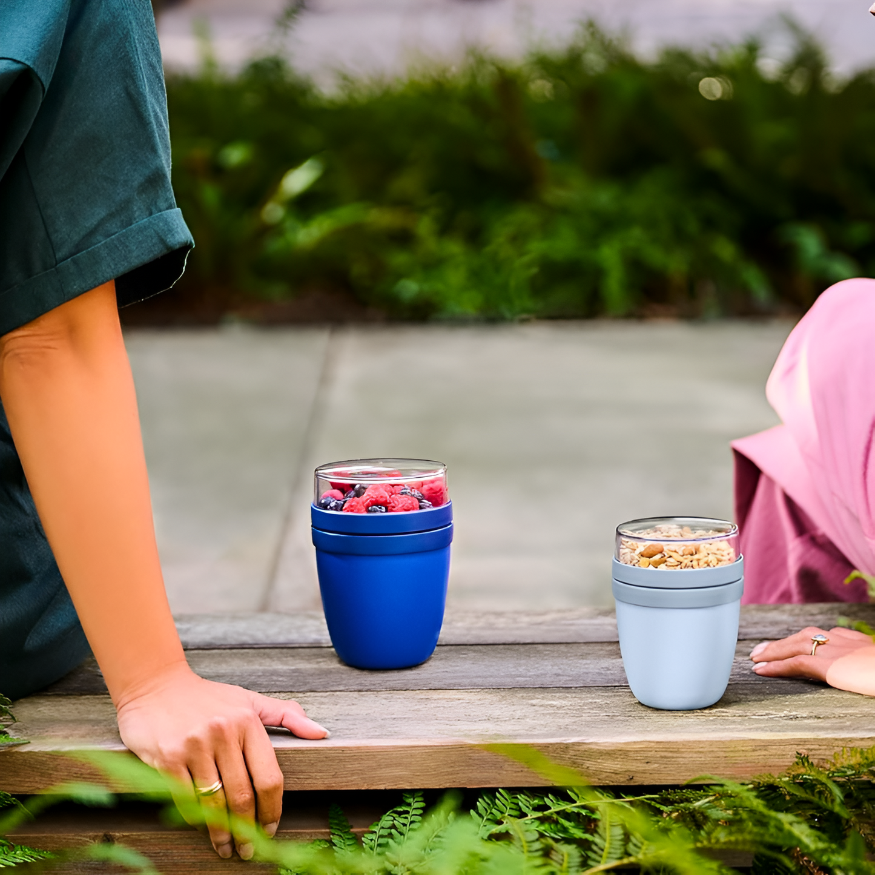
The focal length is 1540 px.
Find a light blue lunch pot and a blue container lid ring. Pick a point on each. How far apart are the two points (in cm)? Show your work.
Light blue lunch pot: at (678, 632), depth ≈ 106.2 cm
Blue container lid ring: at (381, 521), depth ≈ 113.5 cm
Gap across the image ≈ 22.0 cm
Depth gap = 113.5 - 106.2 = 7.3 cm
Distance = sqrt(gap across the image^2 + depth gap^2) = sqrt(22.0^2 + 7.3^2) = 23.2 cm
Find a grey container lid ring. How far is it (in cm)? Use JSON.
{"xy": [679, 575], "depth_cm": 105.0}
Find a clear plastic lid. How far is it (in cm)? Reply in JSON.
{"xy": [379, 485], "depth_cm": 116.5}
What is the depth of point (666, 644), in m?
1.066
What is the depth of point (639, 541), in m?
1.088
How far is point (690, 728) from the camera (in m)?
1.049
